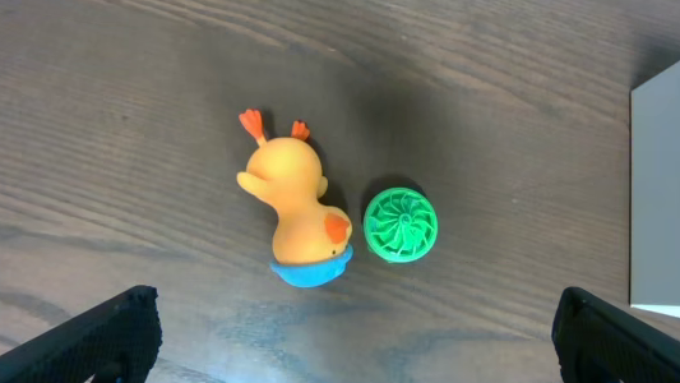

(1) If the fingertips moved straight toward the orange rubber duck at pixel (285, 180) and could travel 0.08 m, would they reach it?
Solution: No
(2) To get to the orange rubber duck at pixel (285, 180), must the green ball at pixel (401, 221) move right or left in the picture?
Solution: Left
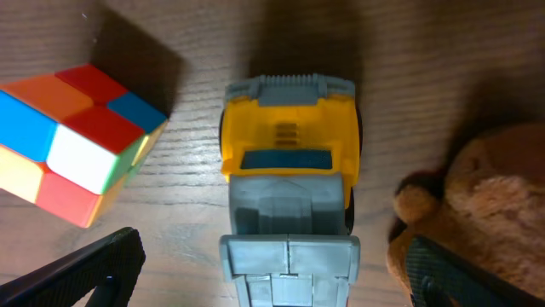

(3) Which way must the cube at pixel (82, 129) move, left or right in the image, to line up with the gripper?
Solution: Right
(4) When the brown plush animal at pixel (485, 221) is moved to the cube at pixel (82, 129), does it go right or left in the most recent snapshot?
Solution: Left
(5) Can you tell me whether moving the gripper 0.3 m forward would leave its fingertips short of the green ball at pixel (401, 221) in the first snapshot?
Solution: No
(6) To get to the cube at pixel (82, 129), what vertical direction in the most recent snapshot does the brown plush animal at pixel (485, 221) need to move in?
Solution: Up
